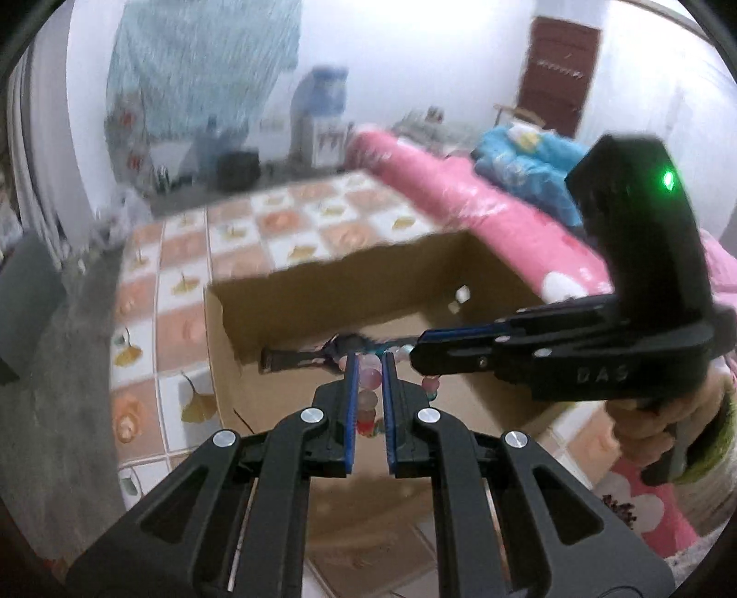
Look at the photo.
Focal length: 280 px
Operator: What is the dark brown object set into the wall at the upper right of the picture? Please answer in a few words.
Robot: A brown door
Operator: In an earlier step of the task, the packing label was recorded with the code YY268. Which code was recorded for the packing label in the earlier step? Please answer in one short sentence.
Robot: The code recorded for the packing label was YY268.
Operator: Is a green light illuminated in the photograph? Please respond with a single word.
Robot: Yes
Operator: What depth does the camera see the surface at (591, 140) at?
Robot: 170.1 centimetres
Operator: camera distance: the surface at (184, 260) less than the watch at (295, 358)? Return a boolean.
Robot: False
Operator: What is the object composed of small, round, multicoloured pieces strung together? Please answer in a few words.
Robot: A beaded bracelet
